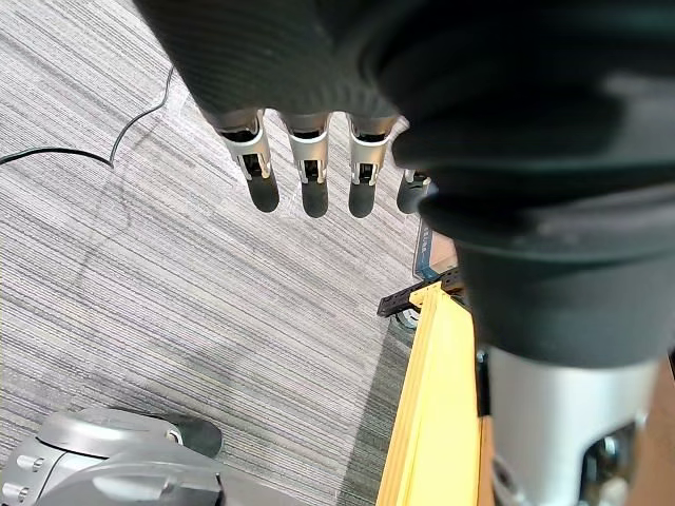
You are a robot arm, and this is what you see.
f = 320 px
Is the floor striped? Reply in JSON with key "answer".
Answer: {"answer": "yes"}
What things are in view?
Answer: A black and silver robot hand, a yellow object, a dark cable, silver-grey robot parts and a streaked grey floor.
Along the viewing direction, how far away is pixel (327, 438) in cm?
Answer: 62
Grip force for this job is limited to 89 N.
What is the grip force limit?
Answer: 89 N
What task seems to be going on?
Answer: Unclear; hand held over the floor
